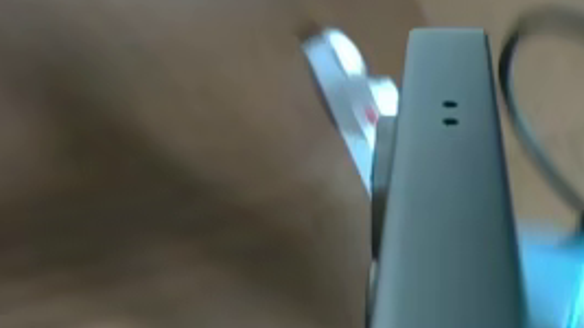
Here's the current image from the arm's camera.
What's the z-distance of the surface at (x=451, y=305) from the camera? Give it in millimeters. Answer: Maybe 83 mm.
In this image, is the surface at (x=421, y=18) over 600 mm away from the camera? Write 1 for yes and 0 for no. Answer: 1
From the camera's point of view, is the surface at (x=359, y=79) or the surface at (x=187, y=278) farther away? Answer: The surface at (x=359, y=79) is the more distant one.
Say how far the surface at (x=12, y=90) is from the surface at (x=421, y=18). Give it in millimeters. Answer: It's about 762 mm.
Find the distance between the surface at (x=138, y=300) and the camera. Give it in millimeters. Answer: Depth: 400 mm.
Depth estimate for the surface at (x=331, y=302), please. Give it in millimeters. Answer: Close to 553 mm.
